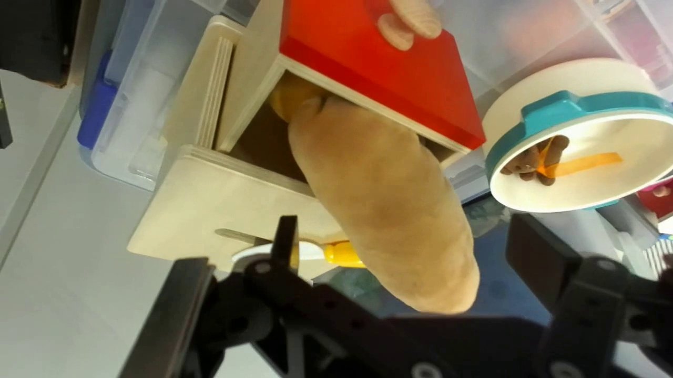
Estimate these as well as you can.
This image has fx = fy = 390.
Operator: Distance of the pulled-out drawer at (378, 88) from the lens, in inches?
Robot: 6.4
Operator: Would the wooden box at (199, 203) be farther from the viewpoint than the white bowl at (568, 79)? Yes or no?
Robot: no
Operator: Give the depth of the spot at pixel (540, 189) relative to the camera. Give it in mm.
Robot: 340
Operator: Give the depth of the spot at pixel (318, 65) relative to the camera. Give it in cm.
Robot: 15.4
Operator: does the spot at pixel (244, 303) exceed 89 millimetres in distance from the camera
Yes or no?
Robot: yes
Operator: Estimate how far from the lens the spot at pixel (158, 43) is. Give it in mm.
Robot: 270
